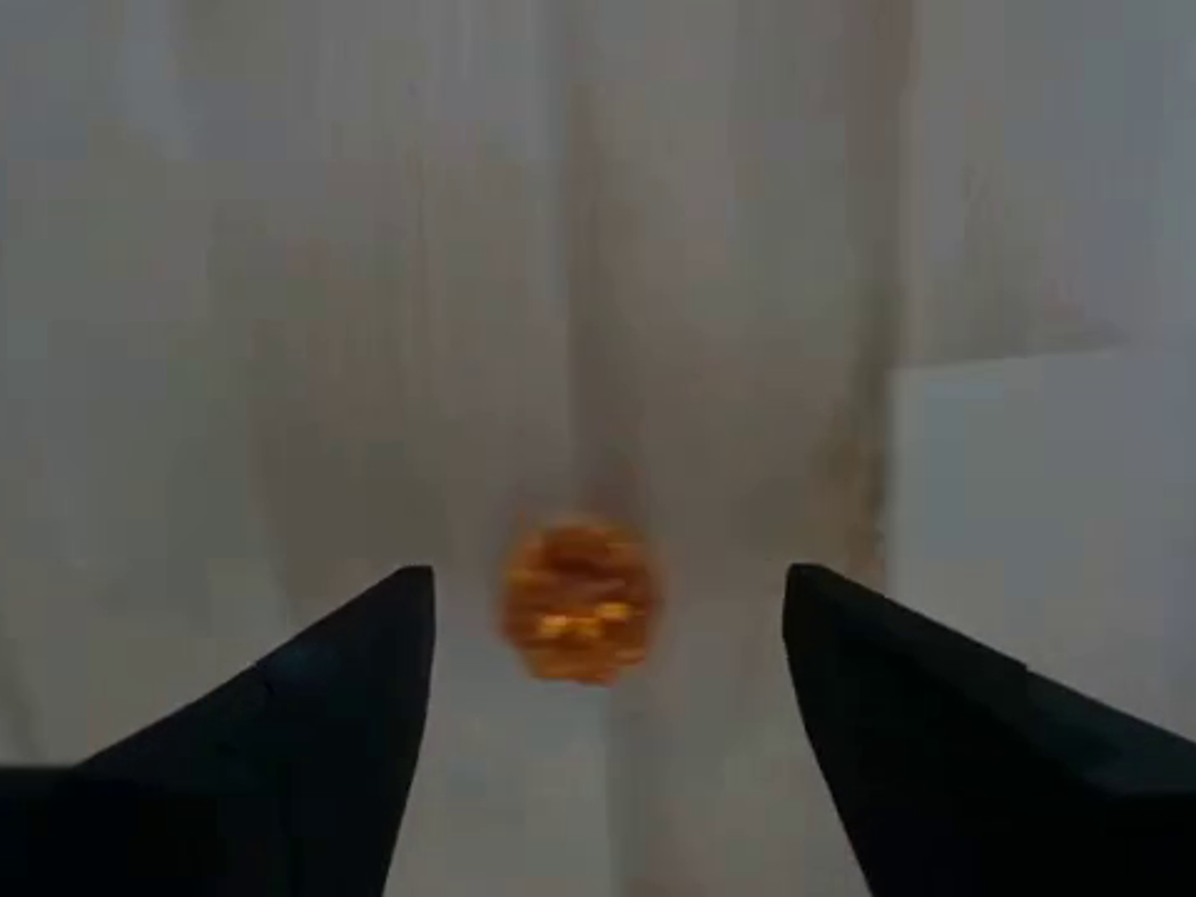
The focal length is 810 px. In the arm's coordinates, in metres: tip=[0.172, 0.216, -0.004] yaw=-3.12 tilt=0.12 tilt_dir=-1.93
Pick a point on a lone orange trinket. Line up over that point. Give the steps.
Lone orange trinket: pixel (579, 599)
Where the gripper would land: (608, 575)
Gap right in the picture ≈ -0.004 m
Gap up in the picture ≈ -0.004 m
Picture right, in the arm's axes = (cos(yaw), sin(yaw)) = (cos(-3.12), sin(-3.12)) = (-1.000, -0.022)
Picture up, in the arm's axes = (-sin(yaw), cos(yaw)) = (0.022, -1.000)
Move = gap right × picture right + gap up × picture up = -0.004 × (-1.000, -0.022) + (-0.004) × (0.022, -1.000) = (0.004, 0.004) m
New position = tip + move = (0.172, 0.216) + (0.004, 0.004) = (0.176, 0.220) m
Distance to move = √(0.004² + 0.004²) = 0.006 m
Already lined up (within 0.02 m)? 0.006 < 0.02, so yes
